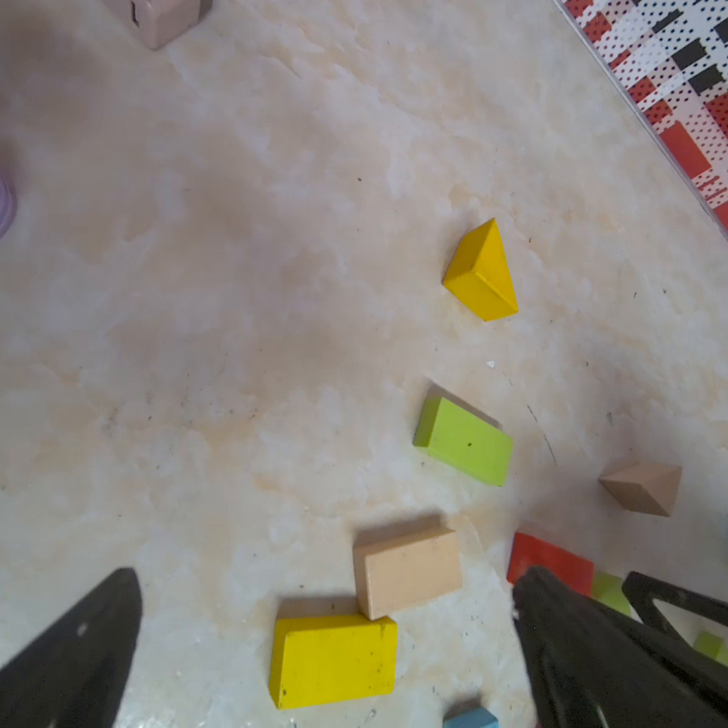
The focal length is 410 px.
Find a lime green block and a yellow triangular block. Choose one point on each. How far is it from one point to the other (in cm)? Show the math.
Lime green block: pixel (460, 441), depth ≈ 23.7 cm
Yellow triangular block: pixel (476, 279), depth ≈ 24.5 cm
Offset in the image plane ≈ 9.0 cm
Depth offset = 24.5 − 23.7 = 0.8 cm
Total distance = √(offset in the image plane² + depth offset²) = √(9.0² + 0.8²) = 9.0 cm
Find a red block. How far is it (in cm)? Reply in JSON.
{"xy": [533, 552], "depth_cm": 25.5}
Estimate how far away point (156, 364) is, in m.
0.189
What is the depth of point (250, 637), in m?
0.191
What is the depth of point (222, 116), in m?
0.218
